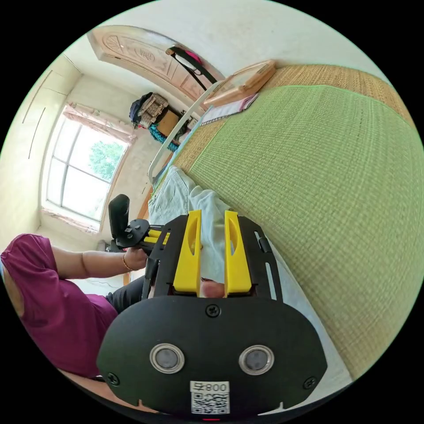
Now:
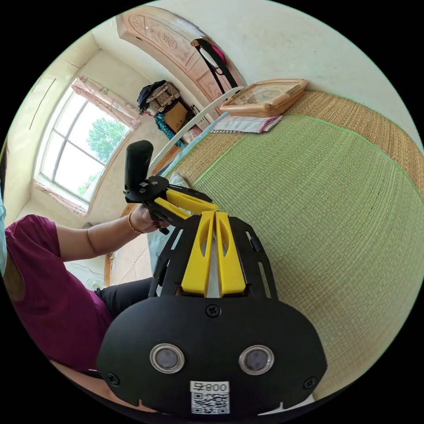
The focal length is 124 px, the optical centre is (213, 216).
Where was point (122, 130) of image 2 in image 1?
[120, 149]
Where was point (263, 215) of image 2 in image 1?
[252, 171]
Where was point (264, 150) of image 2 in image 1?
[246, 123]
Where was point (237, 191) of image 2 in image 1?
[227, 160]
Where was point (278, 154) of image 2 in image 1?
[258, 121]
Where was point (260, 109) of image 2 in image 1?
[237, 92]
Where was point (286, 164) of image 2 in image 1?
[266, 126]
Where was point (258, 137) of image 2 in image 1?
[239, 115]
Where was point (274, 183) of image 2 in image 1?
[258, 143]
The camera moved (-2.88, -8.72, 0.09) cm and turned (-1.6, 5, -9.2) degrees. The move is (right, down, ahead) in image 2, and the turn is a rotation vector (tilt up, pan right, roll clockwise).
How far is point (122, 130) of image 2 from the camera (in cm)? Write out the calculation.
Same point in image 1: (120, 149)
Lens distortion: too large to triangulate
Estimated depth ~ 170.5 cm
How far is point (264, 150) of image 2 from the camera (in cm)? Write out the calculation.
Same point in image 1: (246, 123)
Lens distortion: too large to triangulate
Estimated depth ~ 31.3 cm
